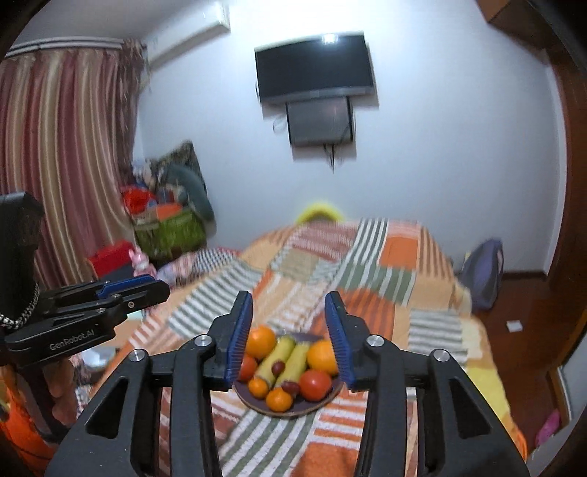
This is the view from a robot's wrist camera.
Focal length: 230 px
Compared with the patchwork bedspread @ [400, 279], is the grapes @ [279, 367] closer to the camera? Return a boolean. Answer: True
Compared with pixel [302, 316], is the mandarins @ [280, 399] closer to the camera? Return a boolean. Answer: True
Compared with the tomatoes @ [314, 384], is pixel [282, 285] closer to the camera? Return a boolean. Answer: False
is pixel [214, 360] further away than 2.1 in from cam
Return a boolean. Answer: True
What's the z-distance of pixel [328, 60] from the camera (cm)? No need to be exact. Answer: It's 102 cm away.
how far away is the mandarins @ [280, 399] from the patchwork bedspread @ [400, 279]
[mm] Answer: It comes to 418 mm.
